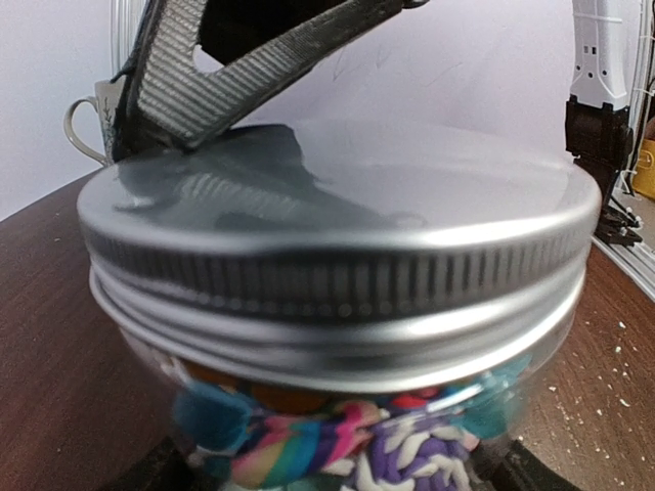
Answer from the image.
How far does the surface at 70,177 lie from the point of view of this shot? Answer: Around 438 mm
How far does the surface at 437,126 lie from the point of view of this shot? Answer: Around 554 mm
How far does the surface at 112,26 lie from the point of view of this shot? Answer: Around 454 mm
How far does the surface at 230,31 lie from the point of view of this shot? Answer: Around 92 mm
